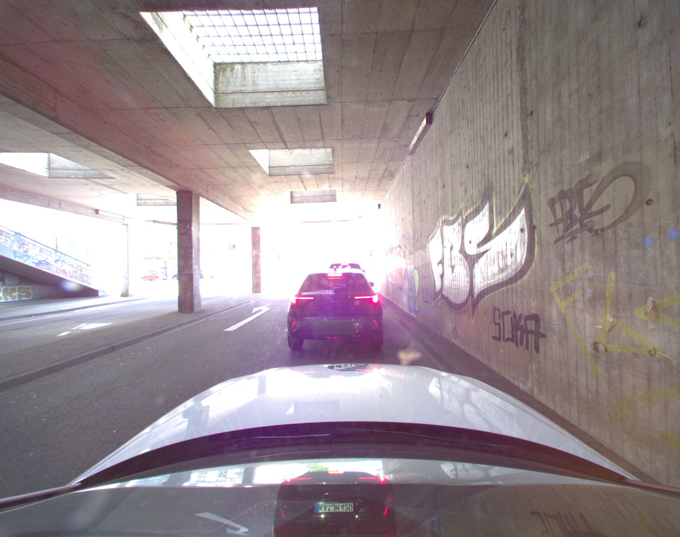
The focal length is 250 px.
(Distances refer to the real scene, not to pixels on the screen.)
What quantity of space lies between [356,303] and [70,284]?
18.8 m

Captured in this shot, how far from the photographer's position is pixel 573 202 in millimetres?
2256

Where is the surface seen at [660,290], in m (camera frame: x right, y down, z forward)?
(2.06, 0.15, 1.66)

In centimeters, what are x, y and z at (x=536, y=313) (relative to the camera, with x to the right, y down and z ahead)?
(205, 49, 272)

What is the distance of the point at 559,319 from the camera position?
242cm

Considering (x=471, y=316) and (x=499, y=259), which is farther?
(x=471, y=316)

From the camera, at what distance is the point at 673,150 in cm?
157

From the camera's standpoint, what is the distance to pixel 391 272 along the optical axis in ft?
35.6

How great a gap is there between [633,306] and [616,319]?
6.7 inches

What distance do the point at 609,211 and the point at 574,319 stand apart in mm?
935

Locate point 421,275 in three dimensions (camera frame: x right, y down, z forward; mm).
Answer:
(2005, 230, 6658)

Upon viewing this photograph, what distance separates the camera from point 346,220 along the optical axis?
17.7m

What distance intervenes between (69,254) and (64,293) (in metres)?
2.36

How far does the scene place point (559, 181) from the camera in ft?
7.87

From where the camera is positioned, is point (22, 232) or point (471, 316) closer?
point (471, 316)

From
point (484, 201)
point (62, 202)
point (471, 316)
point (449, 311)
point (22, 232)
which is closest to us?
point (484, 201)

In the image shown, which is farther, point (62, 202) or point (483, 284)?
point (62, 202)

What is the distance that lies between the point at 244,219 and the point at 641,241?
1372 cm

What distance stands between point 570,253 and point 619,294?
52cm

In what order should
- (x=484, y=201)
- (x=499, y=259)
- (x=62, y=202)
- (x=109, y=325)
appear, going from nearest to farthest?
1. (x=499, y=259)
2. (x=484, y=201)
3. (x=109, y=325)
4. (x=62, y=202)

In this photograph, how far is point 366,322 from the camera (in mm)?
4485

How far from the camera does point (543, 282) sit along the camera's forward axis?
8.60ft

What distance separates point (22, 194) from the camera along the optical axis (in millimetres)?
10558
